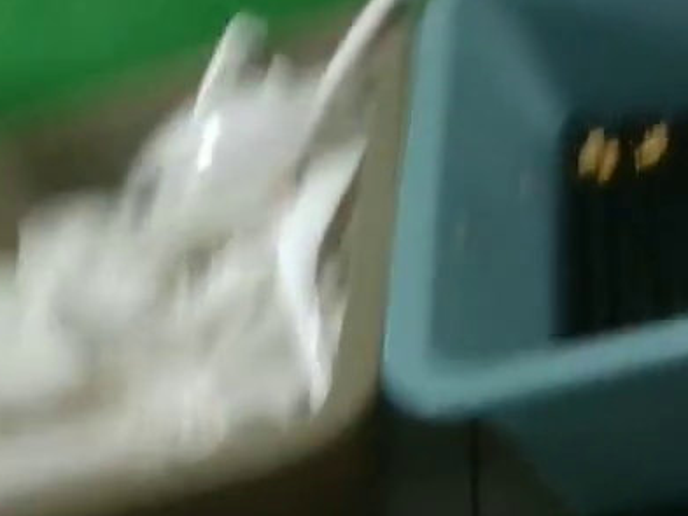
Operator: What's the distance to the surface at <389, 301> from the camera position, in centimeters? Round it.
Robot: approximately 49 cm
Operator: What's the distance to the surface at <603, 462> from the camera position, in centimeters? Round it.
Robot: approximately 46 cm
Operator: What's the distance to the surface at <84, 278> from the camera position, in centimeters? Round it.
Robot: approximately 62 cm
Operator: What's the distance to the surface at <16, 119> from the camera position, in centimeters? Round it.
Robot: approximately 75 cm
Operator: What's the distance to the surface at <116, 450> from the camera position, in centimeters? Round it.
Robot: approximately 53 cm
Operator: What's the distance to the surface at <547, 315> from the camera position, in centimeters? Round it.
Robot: approximately 57 cm
